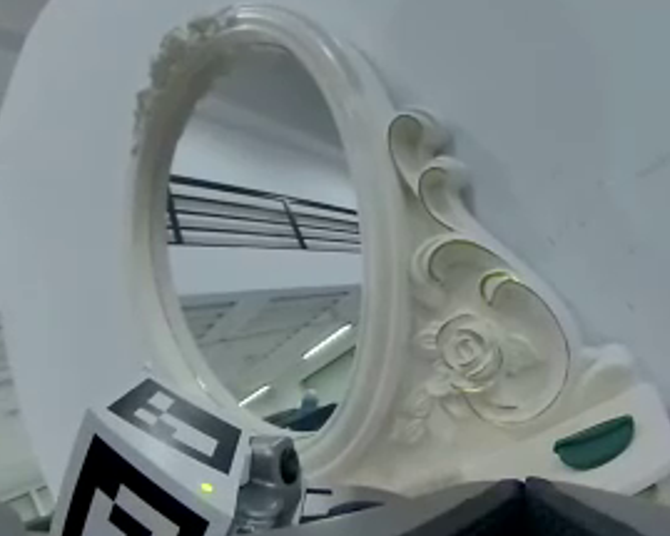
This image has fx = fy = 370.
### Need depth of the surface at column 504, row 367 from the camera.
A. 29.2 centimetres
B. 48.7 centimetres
A

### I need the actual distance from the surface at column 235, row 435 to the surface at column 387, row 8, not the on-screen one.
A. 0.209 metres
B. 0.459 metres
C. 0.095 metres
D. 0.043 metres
B

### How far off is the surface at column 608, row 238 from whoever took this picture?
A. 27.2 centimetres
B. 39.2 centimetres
A

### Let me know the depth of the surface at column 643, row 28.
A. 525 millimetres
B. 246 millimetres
B

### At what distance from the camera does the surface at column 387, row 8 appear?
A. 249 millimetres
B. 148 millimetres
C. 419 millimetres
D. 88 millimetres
C

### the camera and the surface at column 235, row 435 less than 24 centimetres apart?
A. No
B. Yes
B

